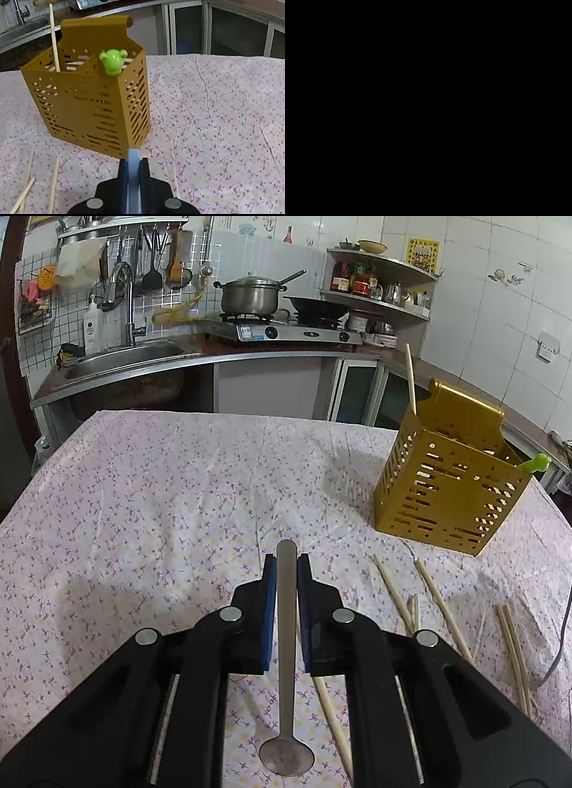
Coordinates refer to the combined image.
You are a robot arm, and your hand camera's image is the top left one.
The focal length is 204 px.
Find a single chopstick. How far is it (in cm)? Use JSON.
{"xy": [54, 39], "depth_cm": 28.5}
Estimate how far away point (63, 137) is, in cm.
30.7
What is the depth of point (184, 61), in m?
0.45
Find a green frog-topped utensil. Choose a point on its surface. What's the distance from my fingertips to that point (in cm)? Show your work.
Where the fingertips would meet: pixel (133, 167), depth ≈ 12.9 cm
Green frog-topped utensil: pixel (112, 63), depth ≈ 17.0 cm
Ahead = object depth - fingertip depth = 17.0 - 12.9 = 4.1 cm
Right of the fingertips ≈ -1.7 cm
Down from the fingertips ≈ -7.8 cm
Straight-line distance = √(ahead² + right² + down²) = √(4.1² + (-1.7)² + (-7.8)²) = 9.0 cm
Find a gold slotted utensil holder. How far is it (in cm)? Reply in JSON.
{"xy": [92, 106], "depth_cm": 22.7}
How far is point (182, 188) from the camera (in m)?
0.23
